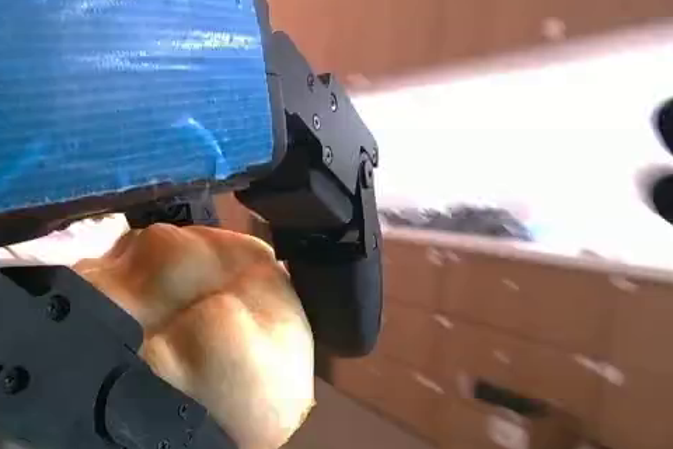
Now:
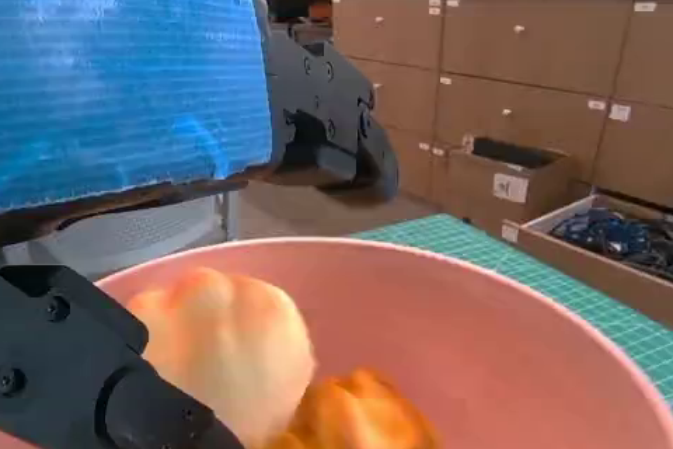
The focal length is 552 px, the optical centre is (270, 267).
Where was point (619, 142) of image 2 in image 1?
[614, 403]
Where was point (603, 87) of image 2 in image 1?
[595, 350]
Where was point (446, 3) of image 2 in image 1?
[447, 257]
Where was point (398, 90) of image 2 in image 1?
[401, 325]
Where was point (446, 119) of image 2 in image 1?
[445, 359]
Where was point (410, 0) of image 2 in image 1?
[414, 249]
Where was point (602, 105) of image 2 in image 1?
[596, 367]
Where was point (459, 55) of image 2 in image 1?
[457, 302]
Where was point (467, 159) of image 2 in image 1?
[466, 401]
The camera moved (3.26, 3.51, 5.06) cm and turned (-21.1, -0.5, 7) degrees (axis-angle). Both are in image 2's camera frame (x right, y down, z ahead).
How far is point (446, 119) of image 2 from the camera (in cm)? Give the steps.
Same point in image 1: (445, 359)
Lens distortion: small
Corrected for the turn = (445, 359) rotated by (21.1, 0.5, -7) degrees = (450, 131)
Shift in y = 131 - 119 = 12 px
Pixels from centre = 131 - 267 = -136 px
Depth = (focal length * move down - pixels from centre * move ahead) / shift = (552 * 3.51 - (-136) * 5.06) / 12 = (1937.52 - (-688.16)) / 12 = 2625.68 / 12 = 218.8 cm
